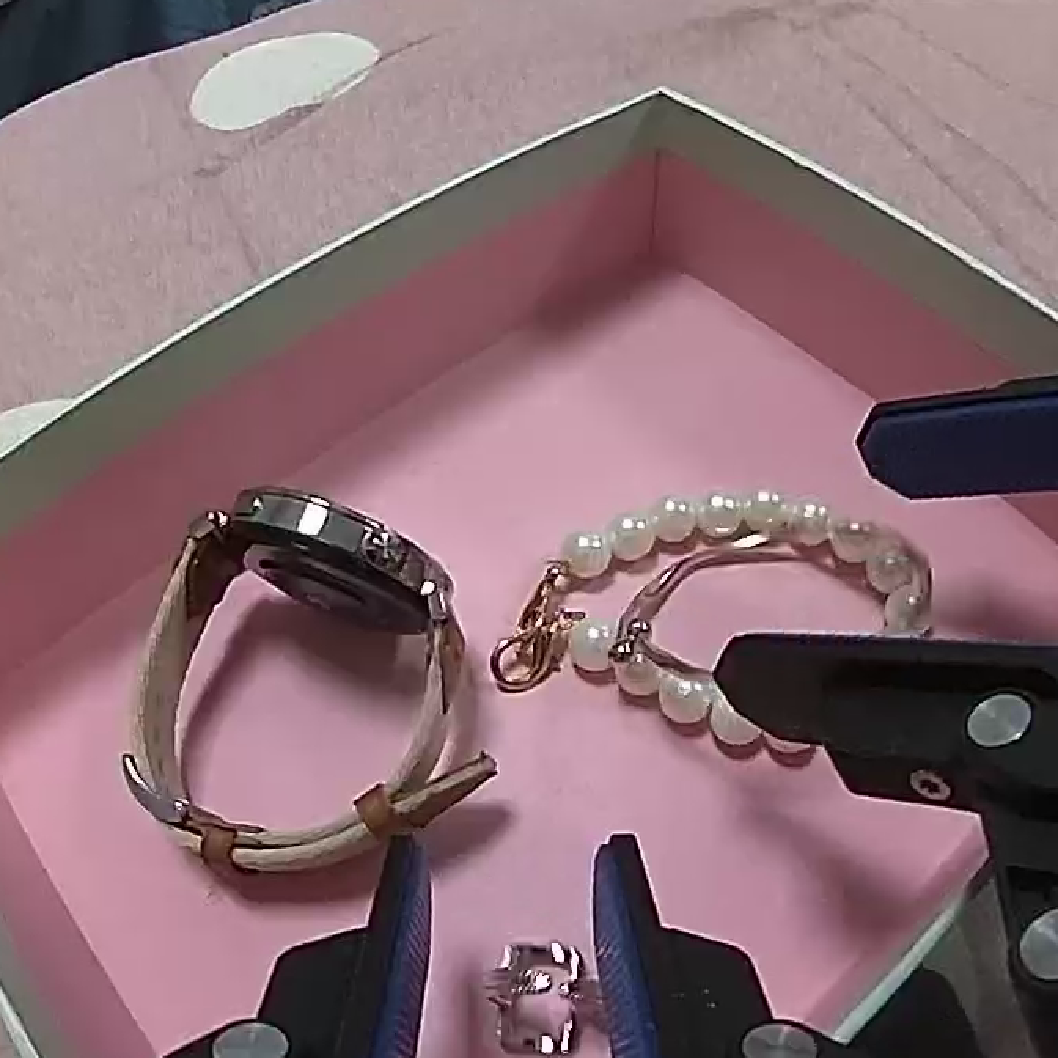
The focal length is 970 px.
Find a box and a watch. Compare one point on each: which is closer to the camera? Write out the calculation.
Box: at (651, 305), depth ≈ 22.1 cm
Watch: at (312, 546), depth ≈ 14.6 cm
Comparison: 14.6 < 22.1
Closer to the camera: watch
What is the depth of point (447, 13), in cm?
31.2
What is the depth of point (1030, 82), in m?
0.271
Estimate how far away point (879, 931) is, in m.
0.144
